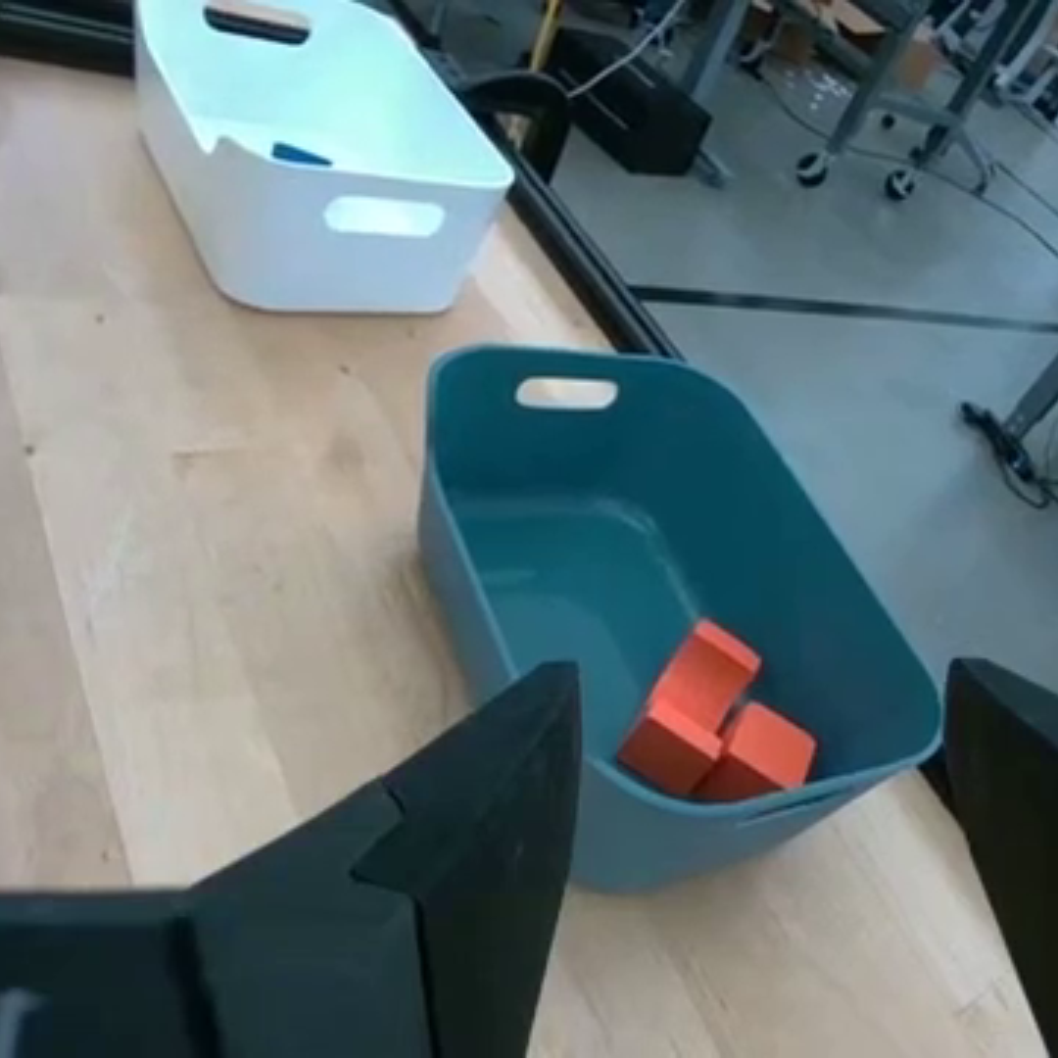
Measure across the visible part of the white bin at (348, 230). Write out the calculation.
Physical size ≈ 17.1 cm
Opposite edges: (151, 155), (498, 155)
Apparent size = 498 - 151 = 347 px
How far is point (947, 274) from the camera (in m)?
3.489
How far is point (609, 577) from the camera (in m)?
0.417
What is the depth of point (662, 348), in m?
0.537
